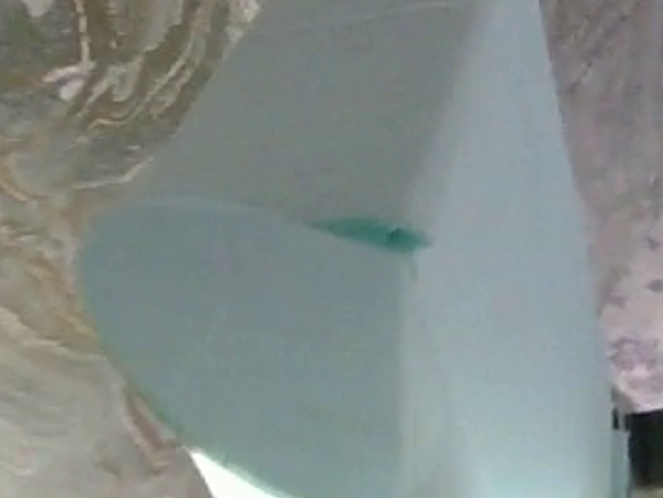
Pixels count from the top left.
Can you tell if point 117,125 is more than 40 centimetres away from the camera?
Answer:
No.
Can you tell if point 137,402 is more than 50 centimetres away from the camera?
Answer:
No.
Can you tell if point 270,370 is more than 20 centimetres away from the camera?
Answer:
No.
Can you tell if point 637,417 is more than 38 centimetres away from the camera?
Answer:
No.
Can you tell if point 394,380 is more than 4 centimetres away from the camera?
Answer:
Yes.
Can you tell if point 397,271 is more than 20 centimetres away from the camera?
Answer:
No.
